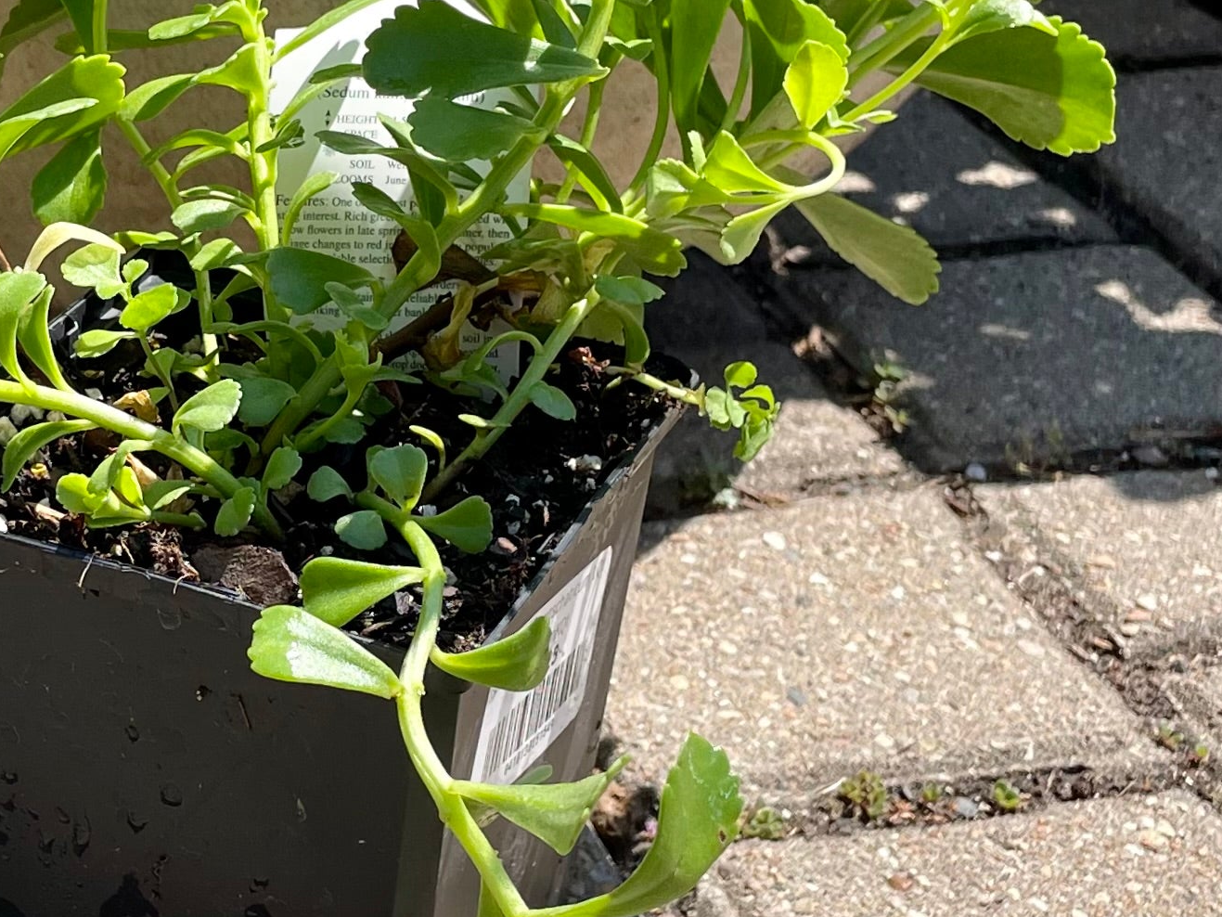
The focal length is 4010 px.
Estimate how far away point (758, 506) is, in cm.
101.1
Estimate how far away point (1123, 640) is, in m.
0.966
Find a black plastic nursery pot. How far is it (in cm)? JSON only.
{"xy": [211, 826], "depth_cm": 76.7}
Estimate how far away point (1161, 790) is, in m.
0.911
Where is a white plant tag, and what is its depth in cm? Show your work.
Location: (341, 146)
Endpoints: (332, 21), (414, 310)
Apparent size = √((414 - 332)² + (310 - 21)²) = 300 px
Real size ≈ 6.0 cm
Distance = focal length · real size / apparent size = 4010 · 6.0 / 300 = 80.2 cm
